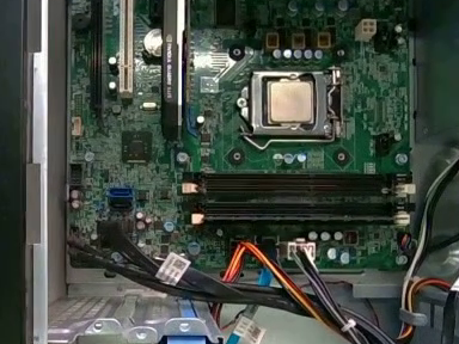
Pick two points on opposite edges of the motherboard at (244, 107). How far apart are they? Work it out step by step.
Real size ≈ 24.3 cm
Endpoints: (71, 107), (409, 107)
Size in the image = 409 − 71 = 338 px
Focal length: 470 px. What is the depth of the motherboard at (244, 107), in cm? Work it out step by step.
Distance from the camera = focal length × real size ÷ size in the image = 470 × 24.3 ÷ 338 = 33.8 cm
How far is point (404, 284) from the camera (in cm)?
32.6
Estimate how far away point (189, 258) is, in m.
0.335
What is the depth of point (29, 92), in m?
0.186
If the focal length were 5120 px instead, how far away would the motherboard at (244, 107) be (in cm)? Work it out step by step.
Distance from the camera = focal length × real size ÷ size in the image = 5120 × 24.3 ÷ 338 = 368.1 cm
